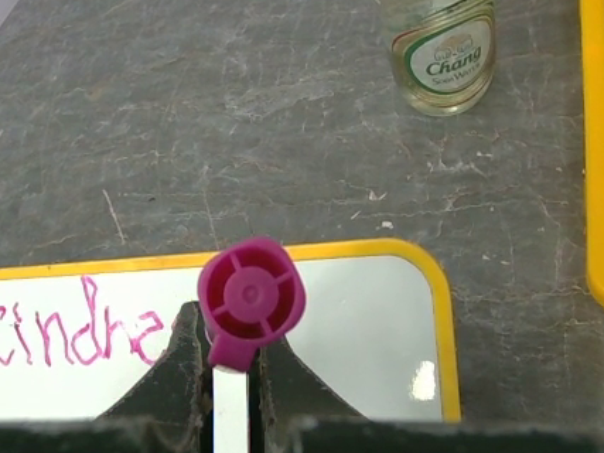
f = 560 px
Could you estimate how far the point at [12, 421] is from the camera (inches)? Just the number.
10.4
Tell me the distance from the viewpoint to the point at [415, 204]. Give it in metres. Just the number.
0.370
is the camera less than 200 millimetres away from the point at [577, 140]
Nope
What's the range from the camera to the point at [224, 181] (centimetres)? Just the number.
43.6
